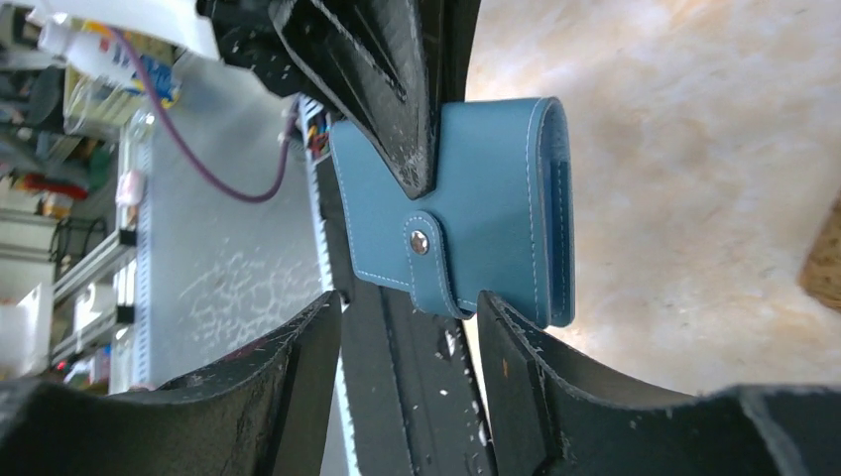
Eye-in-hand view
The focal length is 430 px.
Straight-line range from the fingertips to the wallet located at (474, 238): 1.2 in.
